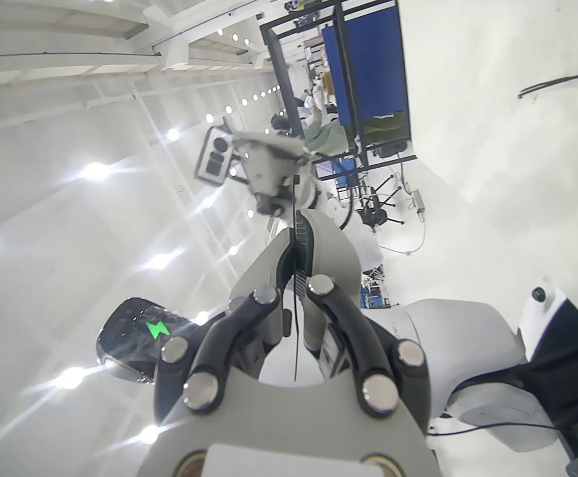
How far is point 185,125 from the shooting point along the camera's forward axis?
5.047 m

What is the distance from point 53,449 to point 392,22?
5.479 m

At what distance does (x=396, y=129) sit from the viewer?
1.688 m

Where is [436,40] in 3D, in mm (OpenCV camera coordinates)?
(284, -378, 430)

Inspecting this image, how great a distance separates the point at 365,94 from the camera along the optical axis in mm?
1581

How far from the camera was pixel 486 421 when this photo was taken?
462 mm

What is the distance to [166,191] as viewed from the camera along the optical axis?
4.465 m

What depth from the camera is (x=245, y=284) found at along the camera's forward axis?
0.097 m

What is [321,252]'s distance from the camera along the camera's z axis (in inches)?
4.11

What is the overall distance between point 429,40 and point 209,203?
17.005ft

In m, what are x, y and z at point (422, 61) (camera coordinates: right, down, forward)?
(0.304, -0.400, 0.519)

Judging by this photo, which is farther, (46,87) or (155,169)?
(155,169)

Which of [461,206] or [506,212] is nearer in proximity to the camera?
[506,212]

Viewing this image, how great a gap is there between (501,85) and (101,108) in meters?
5.125

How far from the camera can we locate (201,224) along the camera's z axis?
5.029 m

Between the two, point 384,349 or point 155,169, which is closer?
point 384,349

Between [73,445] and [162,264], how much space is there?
2.706m
